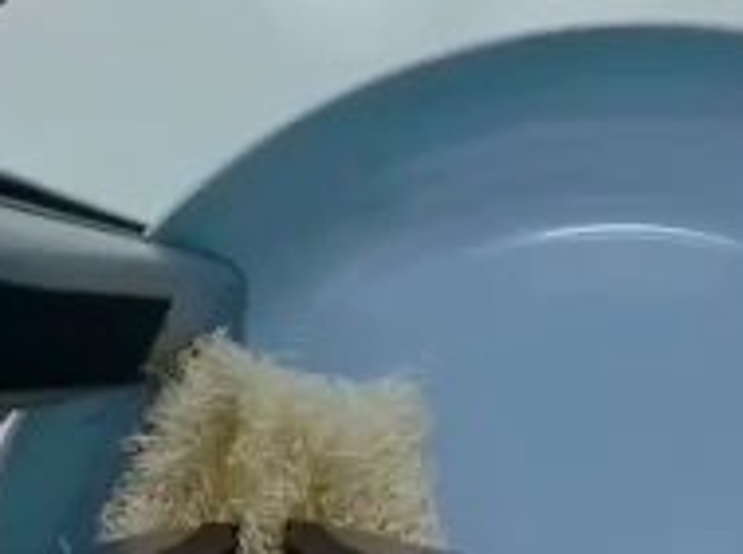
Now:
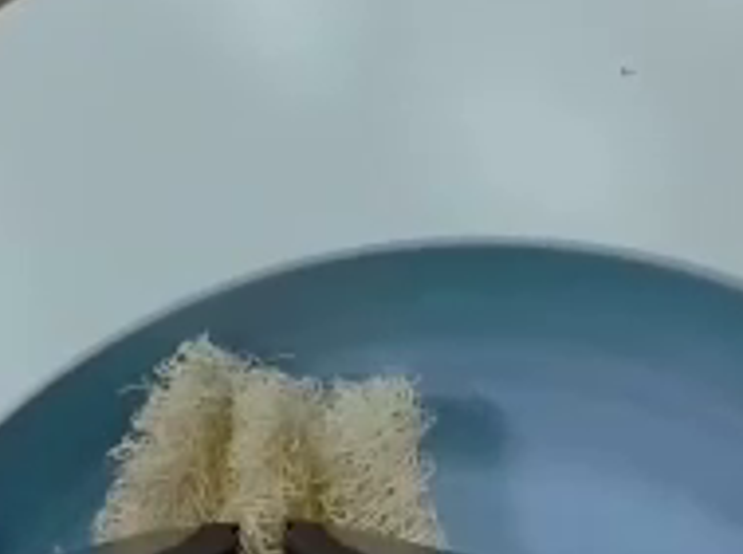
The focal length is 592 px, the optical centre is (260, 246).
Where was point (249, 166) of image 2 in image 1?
[388, 7]
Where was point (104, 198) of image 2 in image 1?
[254, 44]
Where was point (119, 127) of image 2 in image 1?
out of view
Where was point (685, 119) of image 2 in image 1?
out of view
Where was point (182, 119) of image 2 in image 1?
out of view
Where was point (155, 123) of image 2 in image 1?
out of view
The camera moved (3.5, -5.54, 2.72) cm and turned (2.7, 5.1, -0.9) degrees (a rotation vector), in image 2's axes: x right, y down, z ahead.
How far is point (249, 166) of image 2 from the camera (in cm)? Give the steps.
In image 1: (388, 7)
Lens distortion: too large to triangulate
Depth by eye ≈ 20.2 cm
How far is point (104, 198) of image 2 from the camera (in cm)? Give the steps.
In image 1: (254, 44)
Lens distortion: small
Without the rotation = (254, 44) rotated by (-2.7, -5.1, 0.9) degrees = (205, 73)
Parallax in y = 73 - 198 = -125 px
Pixels from centre = 73 - 246 = -173 px
Depth = (focal length × move down - pixels from centre × move ahead) / parallax = (592 × (-5.54) - (-173) × 2.72) / (-125) = (-3279.68 - (-470.56)) / (-125) = -2809.12 / (-125) = 22.5 cm
